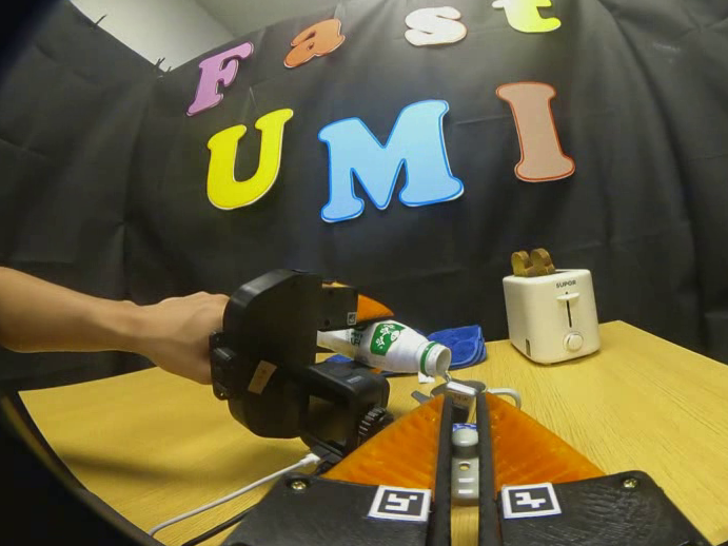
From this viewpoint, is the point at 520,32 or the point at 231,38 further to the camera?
the point at 231,38

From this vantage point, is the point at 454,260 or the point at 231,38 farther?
the point at 231,38

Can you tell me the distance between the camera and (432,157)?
753mm

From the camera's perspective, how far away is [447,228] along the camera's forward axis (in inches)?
29.34

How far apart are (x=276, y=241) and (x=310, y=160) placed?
0.841 feet

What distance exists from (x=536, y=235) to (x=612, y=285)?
0.772ft

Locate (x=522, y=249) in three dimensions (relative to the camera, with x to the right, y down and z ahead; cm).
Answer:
(36.1, -6.0, 70.5)

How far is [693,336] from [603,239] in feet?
1.147

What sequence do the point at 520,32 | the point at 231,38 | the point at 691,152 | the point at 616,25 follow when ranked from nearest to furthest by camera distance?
the point at 691,152 → the point at 616,25 → the point at 520,32 → the point at 231,38

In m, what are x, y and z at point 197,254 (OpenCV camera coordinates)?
(-0.505, -0.051, 0.912)

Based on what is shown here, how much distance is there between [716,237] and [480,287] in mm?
551

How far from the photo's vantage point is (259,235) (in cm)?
86.4

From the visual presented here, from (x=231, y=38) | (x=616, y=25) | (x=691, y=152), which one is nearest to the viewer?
(x=691, y=152)

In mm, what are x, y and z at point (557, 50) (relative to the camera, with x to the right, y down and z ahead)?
(519, -756, 651)

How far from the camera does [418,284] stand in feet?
2.535

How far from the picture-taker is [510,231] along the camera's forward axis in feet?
2.335

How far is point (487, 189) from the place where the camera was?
0.716 meters

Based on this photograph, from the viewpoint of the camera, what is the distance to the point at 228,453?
0.321m

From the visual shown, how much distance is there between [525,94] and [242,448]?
3.339 feet

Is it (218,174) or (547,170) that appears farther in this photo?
(218,174)

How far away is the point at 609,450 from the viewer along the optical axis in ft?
0.621

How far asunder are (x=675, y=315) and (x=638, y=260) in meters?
0.175

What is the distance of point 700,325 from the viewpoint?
419 millimetres
